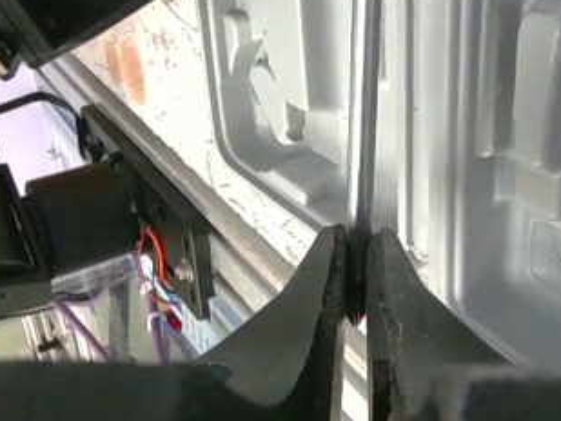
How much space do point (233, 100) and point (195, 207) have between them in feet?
0.45

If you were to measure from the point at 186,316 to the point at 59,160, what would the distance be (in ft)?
0.99

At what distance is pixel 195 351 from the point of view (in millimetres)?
471

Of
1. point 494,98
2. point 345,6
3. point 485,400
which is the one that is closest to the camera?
point 485,400

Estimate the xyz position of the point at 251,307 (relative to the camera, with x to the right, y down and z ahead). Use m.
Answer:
(-0.014, 0.049, 0.370)

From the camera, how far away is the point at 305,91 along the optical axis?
218mm

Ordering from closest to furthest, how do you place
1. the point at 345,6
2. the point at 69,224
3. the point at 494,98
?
the point at 494,98 → the point at 345,6 → the point at 69,224

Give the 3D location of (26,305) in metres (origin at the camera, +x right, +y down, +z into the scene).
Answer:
(-0.146, 0.054, 0.435)

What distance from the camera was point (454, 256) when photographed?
0.17m

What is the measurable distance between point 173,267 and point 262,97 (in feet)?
0.68

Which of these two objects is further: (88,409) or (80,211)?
(80,211)

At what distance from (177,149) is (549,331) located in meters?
0.27

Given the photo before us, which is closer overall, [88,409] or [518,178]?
[88,409]

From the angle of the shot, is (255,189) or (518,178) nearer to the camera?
(518,178)

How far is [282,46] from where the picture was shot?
0.22m

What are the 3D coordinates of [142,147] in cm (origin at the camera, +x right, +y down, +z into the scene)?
(-8.4, -3.9, 45.1)

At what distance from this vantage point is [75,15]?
23.6 cm

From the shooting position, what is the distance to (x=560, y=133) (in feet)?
0.46

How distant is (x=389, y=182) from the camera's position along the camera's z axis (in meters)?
0.20

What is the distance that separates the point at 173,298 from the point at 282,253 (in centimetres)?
17.2

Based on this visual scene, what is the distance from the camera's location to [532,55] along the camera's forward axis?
0.13 m

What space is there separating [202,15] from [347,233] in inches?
5.80

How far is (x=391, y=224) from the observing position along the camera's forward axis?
0.21 metres
